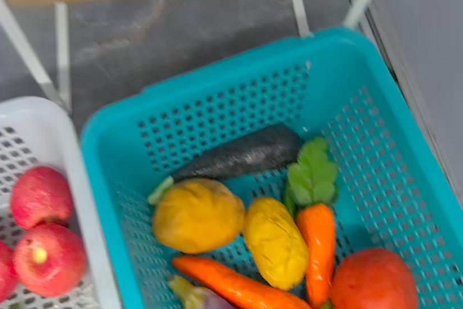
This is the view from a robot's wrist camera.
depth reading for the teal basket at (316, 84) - 36 centimeters
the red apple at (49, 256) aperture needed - 6 centimeters
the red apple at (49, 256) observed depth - 33 centimeters
